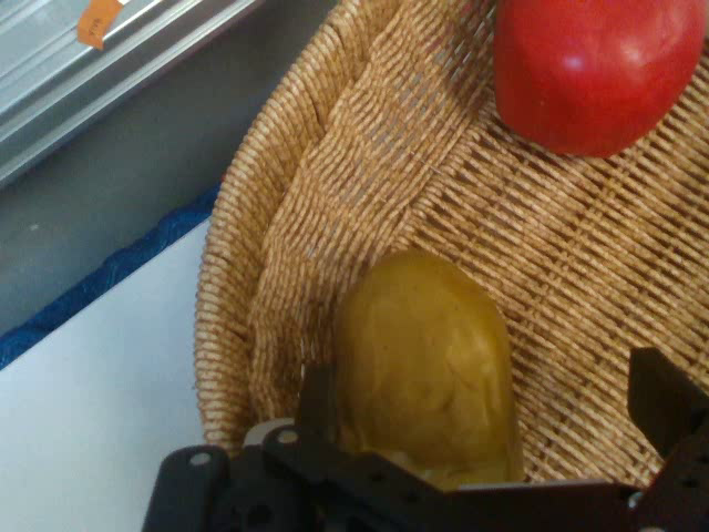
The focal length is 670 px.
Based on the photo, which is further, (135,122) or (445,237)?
(135,122)

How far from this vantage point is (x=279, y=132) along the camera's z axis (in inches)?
8.21

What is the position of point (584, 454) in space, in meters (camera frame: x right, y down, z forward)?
(0.080, 0.067, 0.237)

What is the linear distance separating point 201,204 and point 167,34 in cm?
19.4

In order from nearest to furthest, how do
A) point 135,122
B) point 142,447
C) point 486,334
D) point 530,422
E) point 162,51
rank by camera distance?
point 486,334 < point 530,422 < point 142,447 < point 162,51 < point 135,122

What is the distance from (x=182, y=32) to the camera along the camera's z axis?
0.425 m

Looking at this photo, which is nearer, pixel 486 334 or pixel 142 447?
pixel 486 334

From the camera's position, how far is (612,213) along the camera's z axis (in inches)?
10.04

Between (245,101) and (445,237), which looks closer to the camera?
(445,237)

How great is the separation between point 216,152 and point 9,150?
21.6 centimetres

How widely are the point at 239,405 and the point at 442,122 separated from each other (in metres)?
0.139

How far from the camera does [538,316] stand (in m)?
0.250

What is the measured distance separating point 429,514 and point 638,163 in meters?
0.202

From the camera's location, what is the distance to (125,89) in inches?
17.27

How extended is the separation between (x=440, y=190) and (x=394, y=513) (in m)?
0.173

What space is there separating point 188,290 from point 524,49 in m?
0.172

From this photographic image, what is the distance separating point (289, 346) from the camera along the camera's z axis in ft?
0.777

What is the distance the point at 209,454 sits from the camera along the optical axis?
0.407 ft

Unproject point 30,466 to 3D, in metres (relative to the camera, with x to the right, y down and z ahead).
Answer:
(-0.139, 0.086, 0.289)

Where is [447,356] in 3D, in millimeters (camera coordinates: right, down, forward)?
(27, 27, 196)

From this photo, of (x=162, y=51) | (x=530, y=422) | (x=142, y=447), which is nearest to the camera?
(x=530, y=422)

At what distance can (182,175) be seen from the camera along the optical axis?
608 millimetres

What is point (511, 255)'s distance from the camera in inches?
10.00
